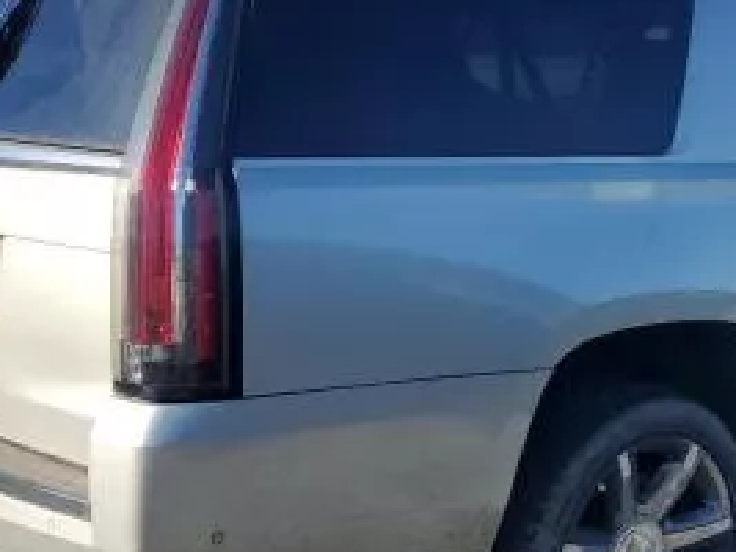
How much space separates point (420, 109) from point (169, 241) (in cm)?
65

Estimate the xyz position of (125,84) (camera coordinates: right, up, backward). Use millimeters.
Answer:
(-482, 387, -2831)

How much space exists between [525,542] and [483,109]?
38.8 inches

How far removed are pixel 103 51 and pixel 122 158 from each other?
368mm

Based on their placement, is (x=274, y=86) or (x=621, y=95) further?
(x=621, y=95)

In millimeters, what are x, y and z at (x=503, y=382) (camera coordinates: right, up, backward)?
(292, -230, -2911)

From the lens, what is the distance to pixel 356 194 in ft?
8.97

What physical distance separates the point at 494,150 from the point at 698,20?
85 centimetres

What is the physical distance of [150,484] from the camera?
8.43 ft

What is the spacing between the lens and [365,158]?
279 centimetres

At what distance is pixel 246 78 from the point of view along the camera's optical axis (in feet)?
8.86

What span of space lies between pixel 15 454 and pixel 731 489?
174 centimetres

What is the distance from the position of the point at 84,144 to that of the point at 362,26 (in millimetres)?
615

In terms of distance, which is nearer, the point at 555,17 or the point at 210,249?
the point at 210,249

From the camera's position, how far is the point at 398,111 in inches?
113

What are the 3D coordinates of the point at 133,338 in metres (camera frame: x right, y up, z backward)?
(-0.43, -0.12, -2.61)

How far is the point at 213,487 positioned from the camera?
2.61 m

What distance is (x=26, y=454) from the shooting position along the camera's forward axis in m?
2.93

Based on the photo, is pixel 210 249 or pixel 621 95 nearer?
pixel 210 249

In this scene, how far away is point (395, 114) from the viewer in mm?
2872

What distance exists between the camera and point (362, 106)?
283cm
